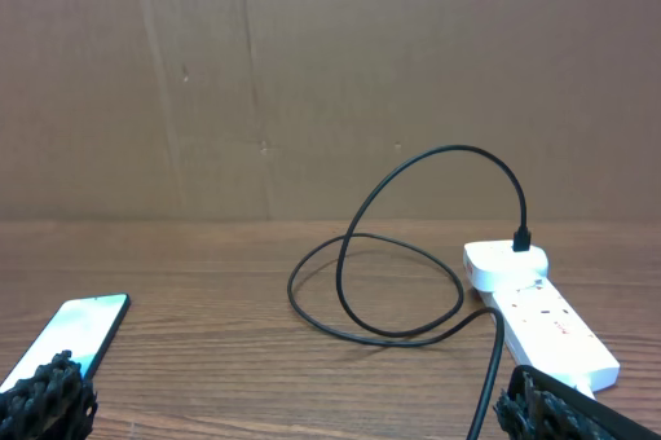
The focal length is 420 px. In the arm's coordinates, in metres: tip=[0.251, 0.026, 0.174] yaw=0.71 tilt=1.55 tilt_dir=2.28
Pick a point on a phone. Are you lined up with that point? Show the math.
Phone: pixel (79, 330)
Where the gripper would land, going straight down: below the picture
Error right in the picture ≈ -0.240 m
Error up in the picture ≈ 0.263 m
Picture right, in the arm's axes = (cos(yaw), sin(yaw)) = (cos(0.71), sin(0.71)) = (0.758, 0.652)
Picture up, in the arm's axes = (-sin(yaw), cos(yaw)) = (-0.652, 0.758)
Move = error right × picture right + error up × picture up = -0.240 × (0.758, 0.652) + 0.263 × (-0.652, 0.758) = (-0.353, 0.043) m
Target = tip + move = (0.251, 0.026) + (-0.353, 0.043) = (-0.102, 0.069) m
Distance to move = √((-0.353)² + 0.043²) = 0.356 m
Lined up (within 0.02 m)? 0.356 ≥ 0.02, so no
